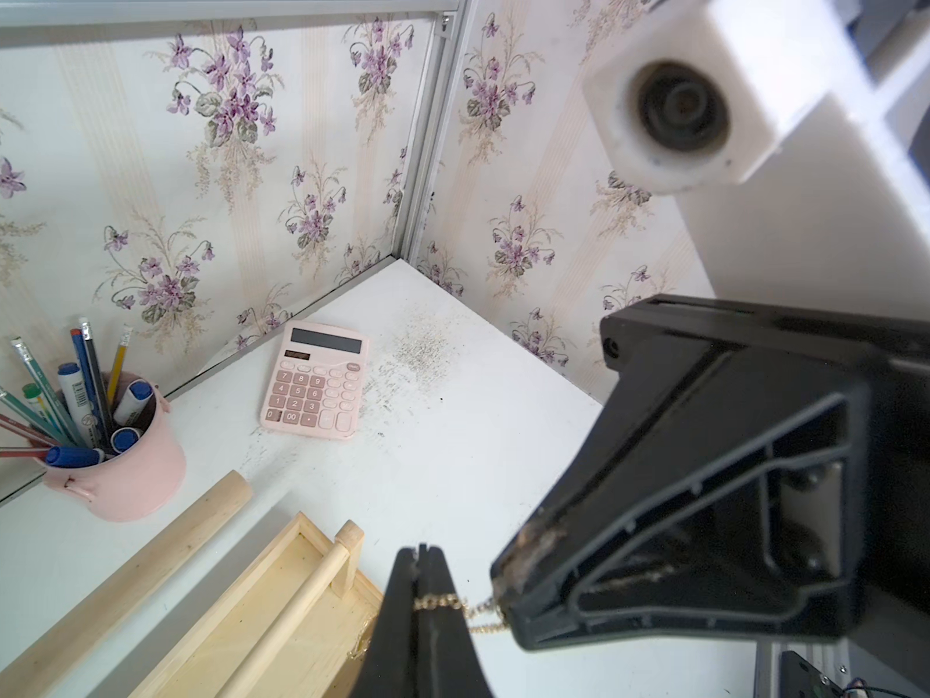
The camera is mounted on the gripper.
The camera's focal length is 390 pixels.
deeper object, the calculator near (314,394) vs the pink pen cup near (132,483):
The calculator.
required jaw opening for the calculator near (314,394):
0.118m.
